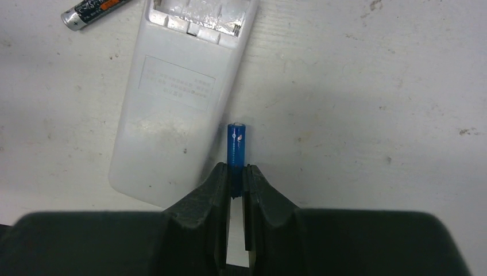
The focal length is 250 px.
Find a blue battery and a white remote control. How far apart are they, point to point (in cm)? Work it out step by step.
Blue battery: pixel (235, 145), depth: about 14.0 cm
White remote control: pixel (193, 31), depth: about 12.6 cm
Difference across the image: about 6.2 cm
Depth difference = 14.0 - 12.6 = 1.4 cm
Total distance = sqrt(difference across the image^2 + depth difference^2) = sqrt(6.2^2 + 1.4^2) = 6.4 cm
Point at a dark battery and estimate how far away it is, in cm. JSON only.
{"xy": [88, 14], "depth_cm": 13.3}
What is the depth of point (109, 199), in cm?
16.9
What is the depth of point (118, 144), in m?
0.140
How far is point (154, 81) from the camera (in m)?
0.131
